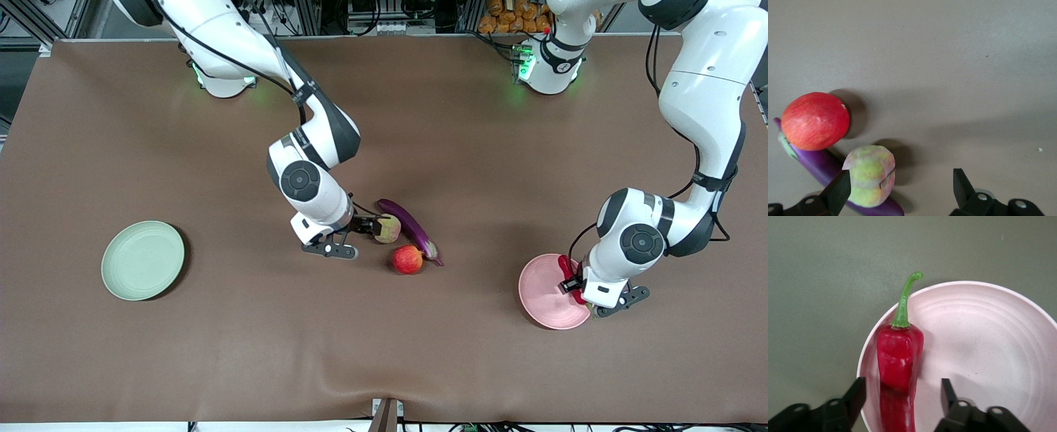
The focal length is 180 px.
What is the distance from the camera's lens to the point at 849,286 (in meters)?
0.194

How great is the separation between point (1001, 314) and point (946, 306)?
0.169 ft

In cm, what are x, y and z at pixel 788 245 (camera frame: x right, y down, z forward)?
(-13.9, -8.9, 19.9)

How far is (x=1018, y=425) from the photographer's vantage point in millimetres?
92

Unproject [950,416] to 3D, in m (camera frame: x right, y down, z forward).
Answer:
(0.021, 0.051, 0.096)

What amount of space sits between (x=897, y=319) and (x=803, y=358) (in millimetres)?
130

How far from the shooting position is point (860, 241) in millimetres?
189

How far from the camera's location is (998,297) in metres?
0.157

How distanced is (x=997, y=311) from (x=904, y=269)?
0.101 metres

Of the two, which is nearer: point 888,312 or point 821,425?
point 821,425

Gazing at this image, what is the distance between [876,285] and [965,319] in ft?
0.325

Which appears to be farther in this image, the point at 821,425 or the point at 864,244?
the point at 864,244

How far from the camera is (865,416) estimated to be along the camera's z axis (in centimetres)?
17.2

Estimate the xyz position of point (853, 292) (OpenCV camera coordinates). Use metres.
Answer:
(-0.064, -0.035, 0.194)

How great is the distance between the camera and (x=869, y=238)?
18.8cm

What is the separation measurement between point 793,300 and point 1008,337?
9.27 inches

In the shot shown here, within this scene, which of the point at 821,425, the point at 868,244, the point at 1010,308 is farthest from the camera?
the point at 868,244

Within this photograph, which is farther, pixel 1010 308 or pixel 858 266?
pixel 858 266

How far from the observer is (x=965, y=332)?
6.85 inches

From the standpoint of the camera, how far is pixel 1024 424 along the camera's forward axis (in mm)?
169

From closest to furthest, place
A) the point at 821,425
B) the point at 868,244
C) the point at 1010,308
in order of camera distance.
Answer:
the point at 821,425 < the point at 1010,308 < the point at 868,244

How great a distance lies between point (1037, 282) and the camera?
0.558ft

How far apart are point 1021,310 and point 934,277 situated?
0.087 metres
